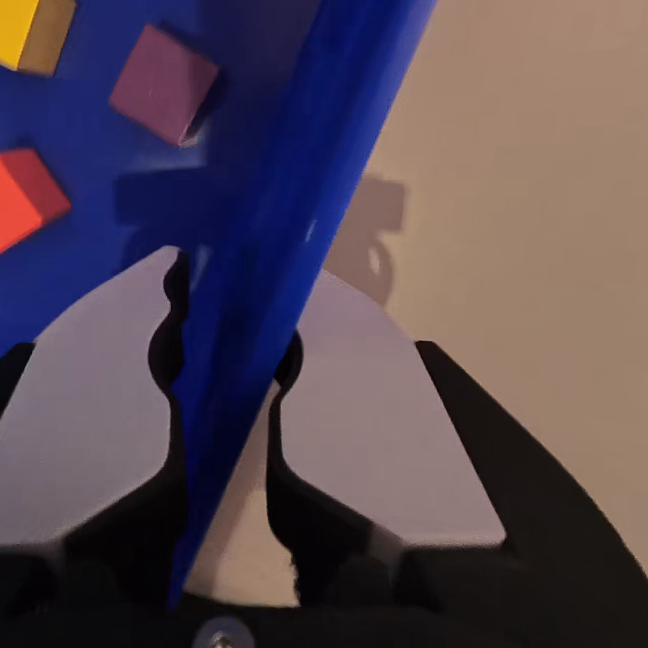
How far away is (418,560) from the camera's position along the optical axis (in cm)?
6.8

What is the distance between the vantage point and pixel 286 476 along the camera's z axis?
0.242 ft

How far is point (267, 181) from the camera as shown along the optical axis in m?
0.151

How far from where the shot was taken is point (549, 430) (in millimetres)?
224

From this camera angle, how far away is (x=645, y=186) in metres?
0.190
